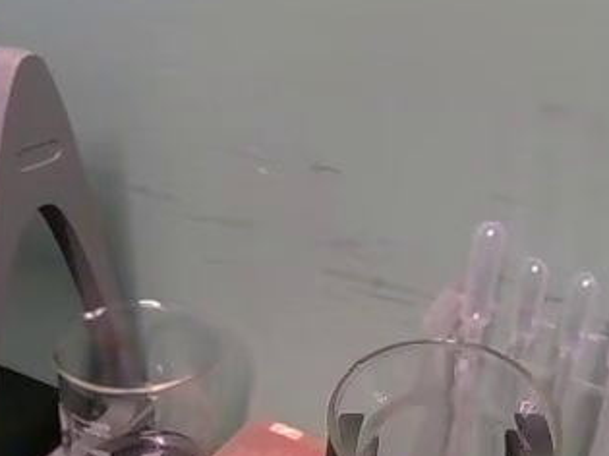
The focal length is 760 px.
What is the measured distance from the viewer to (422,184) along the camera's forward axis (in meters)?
0.395

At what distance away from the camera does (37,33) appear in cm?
48.8

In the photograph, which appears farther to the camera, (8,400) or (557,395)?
(8,400)

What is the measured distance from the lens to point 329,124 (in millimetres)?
409

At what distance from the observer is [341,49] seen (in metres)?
0.391

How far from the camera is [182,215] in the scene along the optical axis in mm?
482

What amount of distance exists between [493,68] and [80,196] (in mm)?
235

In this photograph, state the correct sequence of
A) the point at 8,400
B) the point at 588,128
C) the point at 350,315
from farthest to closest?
1. the point at 8,400
2. the point at 350,315
3. the point at 588,128

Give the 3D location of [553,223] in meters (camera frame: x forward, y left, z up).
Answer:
(0.366, -0.124, 0.002)

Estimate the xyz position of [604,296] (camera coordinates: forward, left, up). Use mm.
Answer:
(364, -149, -34)

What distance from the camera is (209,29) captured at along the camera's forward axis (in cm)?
42.6

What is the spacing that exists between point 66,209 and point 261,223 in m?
0.106

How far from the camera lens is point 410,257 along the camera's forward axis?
1.356ft

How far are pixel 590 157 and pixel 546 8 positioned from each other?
0.238 ft

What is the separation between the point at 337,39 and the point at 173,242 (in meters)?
0.178

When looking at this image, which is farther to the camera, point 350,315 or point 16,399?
point 16,399

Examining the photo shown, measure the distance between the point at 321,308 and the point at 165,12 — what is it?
0.627 ft

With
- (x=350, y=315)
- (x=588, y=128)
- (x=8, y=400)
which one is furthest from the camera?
(x=8, y=400)

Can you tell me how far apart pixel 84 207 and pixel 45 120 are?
61 millimetres

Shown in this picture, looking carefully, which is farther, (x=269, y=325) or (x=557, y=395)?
(x=269, y=325)

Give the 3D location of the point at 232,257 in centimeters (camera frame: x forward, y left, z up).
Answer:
(47.4, 4.2, -1.8)

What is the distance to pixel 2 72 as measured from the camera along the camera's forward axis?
1.238 feet

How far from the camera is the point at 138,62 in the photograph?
0.458 metres
